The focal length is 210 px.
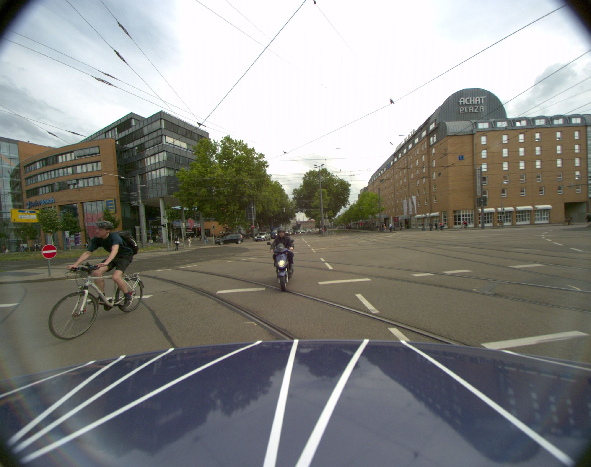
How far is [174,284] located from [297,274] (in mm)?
4523

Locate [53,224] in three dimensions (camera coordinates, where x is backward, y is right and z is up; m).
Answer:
(-25.89, -30.28, 1.35)

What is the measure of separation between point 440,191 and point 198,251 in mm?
50187

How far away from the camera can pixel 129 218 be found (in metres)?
48.5

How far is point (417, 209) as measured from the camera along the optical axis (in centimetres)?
5733

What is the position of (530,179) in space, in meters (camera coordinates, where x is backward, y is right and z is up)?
(-43.05, 48.61, 11.61)

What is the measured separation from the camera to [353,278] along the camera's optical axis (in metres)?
7.18

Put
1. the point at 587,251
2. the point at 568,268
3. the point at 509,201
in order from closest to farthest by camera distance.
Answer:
1. the point at 568,268
2. the point at 587,251
3. the point at 509,201

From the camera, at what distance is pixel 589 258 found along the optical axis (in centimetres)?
830

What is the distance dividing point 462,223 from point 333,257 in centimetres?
4493

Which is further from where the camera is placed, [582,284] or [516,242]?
[516,242]

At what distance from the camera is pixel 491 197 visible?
43.0 metres

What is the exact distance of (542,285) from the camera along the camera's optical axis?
17.9 feet

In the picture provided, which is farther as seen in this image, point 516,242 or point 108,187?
point 108,187

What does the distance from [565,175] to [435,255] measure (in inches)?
2347

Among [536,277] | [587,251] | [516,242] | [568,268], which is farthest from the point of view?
[516,242]

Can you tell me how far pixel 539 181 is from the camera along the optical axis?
4335 cm

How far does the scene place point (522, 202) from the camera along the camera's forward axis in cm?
4328

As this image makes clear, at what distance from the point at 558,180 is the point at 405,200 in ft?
99.0

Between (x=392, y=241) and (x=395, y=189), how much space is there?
195ft

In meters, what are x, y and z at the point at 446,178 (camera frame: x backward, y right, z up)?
(-43.90, 31.65, 12.11)

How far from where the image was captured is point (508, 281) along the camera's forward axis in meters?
5.86

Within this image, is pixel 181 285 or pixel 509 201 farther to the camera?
pixel 509 201
